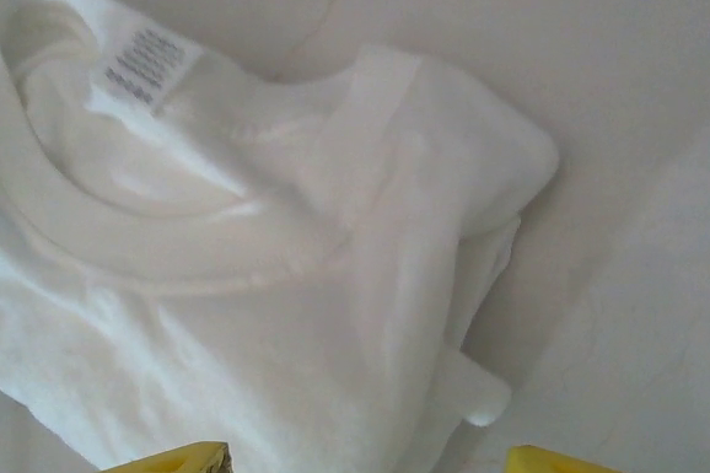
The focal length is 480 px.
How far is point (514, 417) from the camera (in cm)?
15.5
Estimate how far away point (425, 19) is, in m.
0.167
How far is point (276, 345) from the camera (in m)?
0.141
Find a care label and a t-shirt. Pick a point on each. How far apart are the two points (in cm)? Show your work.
Care label: pixel (144, 65), depth ~ 15.1 cm
T-shirt: pixel (220, 253), depth ~ 15.5 cm
Gap across the image ~ 6.3 cm
Depth gap = 15.5 - 15.1 = 0.4 cm
Straight-line distance = sqrt(gap across the image**2 + depth gap**2) = sqrt(6.3**2 + 0.4**2) = 6.3 cm
